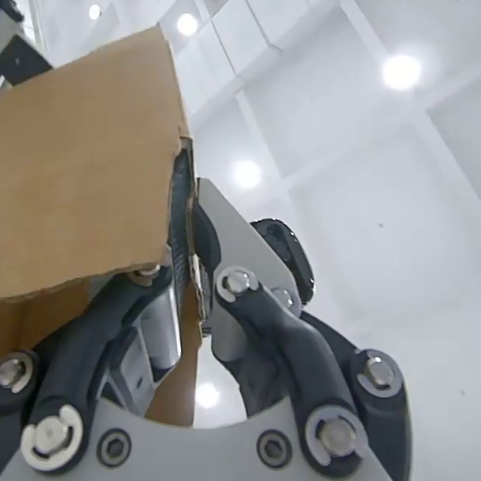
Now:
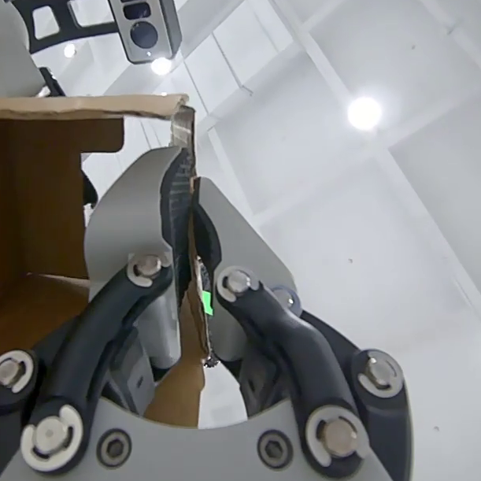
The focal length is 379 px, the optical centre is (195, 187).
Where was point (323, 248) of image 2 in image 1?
[352, 212]
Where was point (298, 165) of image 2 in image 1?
[329, 128]
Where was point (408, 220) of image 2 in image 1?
[444, 184]
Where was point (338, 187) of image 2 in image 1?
[370, 151]
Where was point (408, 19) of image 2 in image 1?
out of view
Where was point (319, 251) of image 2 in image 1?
[348, 216]
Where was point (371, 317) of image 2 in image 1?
[400, 282]
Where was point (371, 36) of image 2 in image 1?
out of view
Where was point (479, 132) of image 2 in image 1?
out of view
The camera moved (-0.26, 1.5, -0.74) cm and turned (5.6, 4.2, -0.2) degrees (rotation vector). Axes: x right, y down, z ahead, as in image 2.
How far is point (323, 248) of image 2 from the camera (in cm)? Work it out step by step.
Same point in image 1: (352, 212)
Lens distortion: small
With the camera's turn undone = (352, 212) rotated by (-5.6, -4.2, 0.2) degrees = (322, 249)
Disparity in x = 322 - 323 = -1 px, too small to triangulate
Depth by eye ~ 513.8 cm
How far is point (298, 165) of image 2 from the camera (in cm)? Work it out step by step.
Same point in image 1: (329, 128)
Lens distortion: small
With the camera's turn undone = (329, 128) rotated by (-5.6, -4.2, 0.2) degrees = (297, 167)
Disparity in y = 167 - 165 = 2 px, too small to triangulate
Depth by eye ~ 538.5 cm
